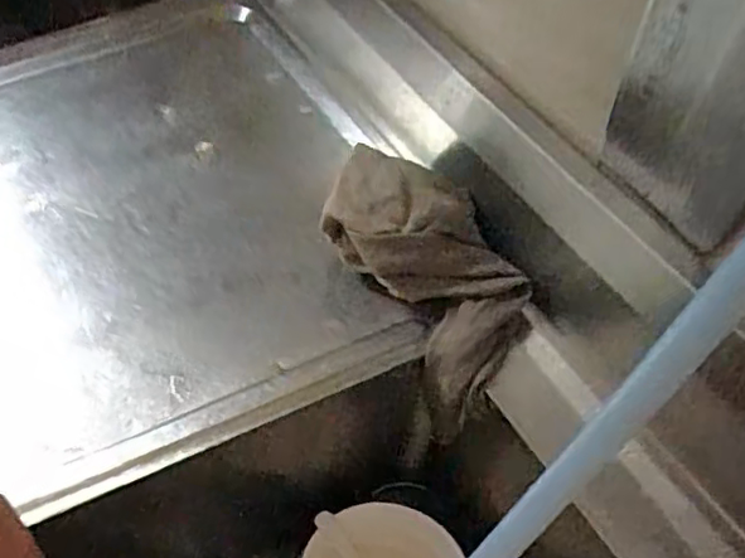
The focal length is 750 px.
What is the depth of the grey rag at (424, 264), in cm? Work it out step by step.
Edge pixels: (356, 144), (483, 390)
Real size ≈ 22.6 cm
Apparent size = √((483 - 356)² + (390 - 144)²) = 277 px
Depth = focal length × real size / apparent size = 750 × 22.6 / 277 = 61.2 cm
